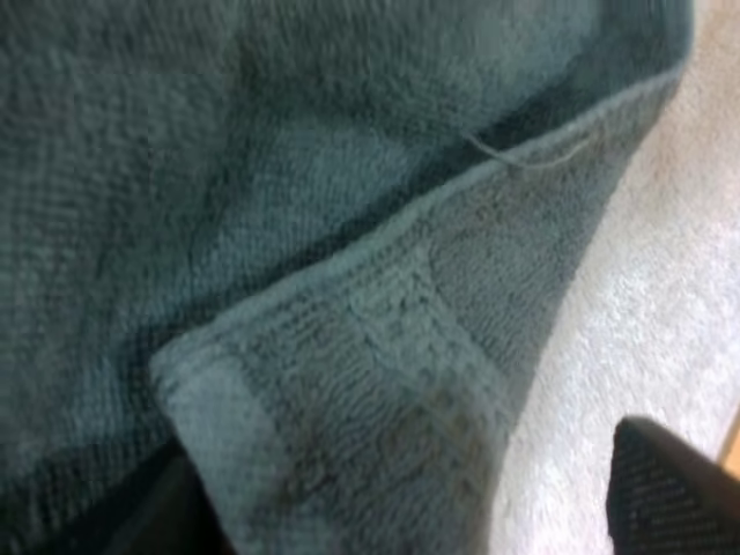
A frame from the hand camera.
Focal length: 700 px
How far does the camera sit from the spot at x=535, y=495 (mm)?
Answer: 192 millimetres
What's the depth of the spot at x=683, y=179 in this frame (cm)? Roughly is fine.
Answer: 25 centimetres
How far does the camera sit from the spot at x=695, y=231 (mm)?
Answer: 256 millimetres
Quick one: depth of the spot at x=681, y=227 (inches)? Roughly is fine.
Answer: 10 inches
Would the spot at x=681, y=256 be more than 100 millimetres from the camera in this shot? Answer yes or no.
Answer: Yes
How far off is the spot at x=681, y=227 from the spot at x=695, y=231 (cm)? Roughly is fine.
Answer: 1 centimetre
